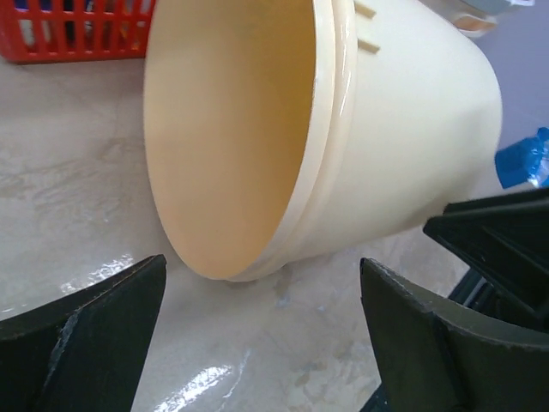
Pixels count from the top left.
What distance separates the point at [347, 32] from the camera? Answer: 5.2 inches
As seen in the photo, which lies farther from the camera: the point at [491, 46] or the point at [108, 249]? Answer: the point at [491, 46]
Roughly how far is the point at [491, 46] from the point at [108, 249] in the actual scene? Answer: 28.9 inches
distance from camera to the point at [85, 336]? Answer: 3.4 inches
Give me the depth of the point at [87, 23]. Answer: 10.8 inches
